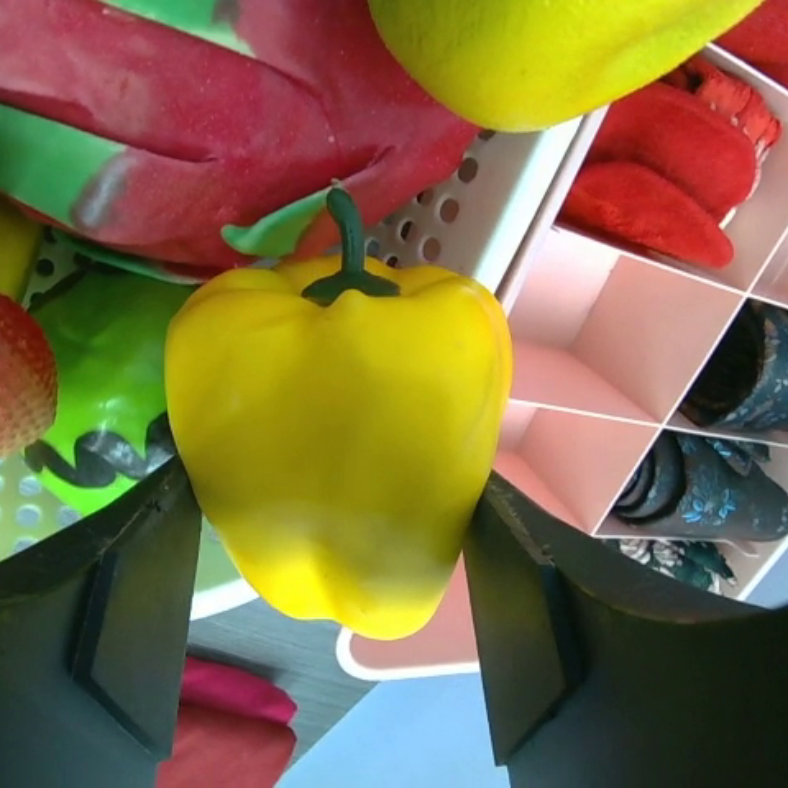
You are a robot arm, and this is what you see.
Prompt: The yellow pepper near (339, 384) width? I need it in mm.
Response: 66 millimetres

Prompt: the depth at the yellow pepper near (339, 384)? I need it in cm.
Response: 10.9 centimetres

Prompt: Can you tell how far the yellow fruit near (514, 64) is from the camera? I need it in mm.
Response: 100 millimetres

